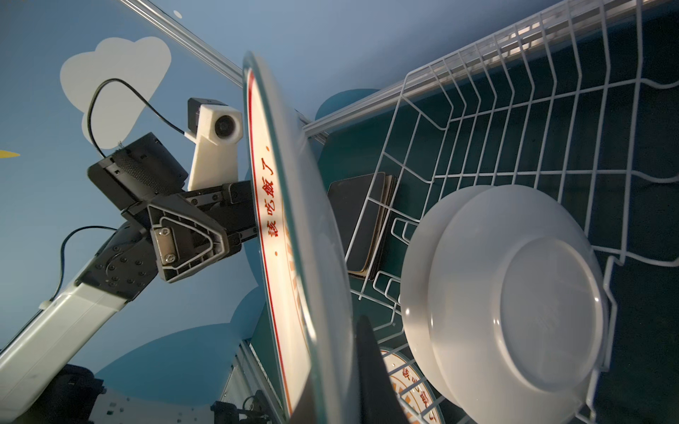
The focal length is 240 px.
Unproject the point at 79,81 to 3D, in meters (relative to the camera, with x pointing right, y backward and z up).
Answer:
(-0.630, -0.571, 0.262)

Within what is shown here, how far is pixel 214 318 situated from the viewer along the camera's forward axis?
767 mm

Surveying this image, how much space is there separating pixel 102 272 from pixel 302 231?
332 mm

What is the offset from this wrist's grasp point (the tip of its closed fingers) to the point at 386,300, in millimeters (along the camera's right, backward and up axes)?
(82, -331, -120)

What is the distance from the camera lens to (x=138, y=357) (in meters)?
0.659

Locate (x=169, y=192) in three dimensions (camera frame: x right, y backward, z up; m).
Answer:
(-0.182, -0.253, 0.006)

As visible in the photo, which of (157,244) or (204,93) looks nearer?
(157,244)

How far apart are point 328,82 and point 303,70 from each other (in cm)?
7.4

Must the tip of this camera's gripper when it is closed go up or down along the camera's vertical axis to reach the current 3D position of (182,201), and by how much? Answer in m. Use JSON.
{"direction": "up", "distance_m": 0.048}

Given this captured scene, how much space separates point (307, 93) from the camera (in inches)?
28.80

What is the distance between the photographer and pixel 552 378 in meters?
0.186

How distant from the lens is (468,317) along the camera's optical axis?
7.28 inches

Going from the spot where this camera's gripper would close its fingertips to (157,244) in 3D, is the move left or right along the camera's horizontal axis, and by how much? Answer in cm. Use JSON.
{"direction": "left", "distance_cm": 15.4}

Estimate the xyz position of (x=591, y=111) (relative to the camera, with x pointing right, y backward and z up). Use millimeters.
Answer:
(314, -296, 101)

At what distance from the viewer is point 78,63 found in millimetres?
569

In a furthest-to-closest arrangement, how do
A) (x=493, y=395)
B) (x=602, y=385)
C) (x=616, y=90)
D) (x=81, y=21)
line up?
1. (x=81, y=21)
2. (x=616, y=90)
3. (x=602, y=385)
4. (x=493, y=395)

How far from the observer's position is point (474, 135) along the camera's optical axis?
407 mm

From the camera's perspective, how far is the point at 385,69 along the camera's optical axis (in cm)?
54.2

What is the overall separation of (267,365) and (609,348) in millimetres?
678

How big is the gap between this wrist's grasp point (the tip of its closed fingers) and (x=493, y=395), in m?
0.172

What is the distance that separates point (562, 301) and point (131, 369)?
37.48 inches

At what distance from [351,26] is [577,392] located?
572mm

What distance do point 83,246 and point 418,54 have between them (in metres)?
0.885

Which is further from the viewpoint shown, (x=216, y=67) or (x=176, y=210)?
(x=216, y=67)

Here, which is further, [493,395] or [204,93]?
[204,93]

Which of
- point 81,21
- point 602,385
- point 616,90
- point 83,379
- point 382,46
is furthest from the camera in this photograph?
point 81,21

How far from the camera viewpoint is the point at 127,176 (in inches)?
9.23
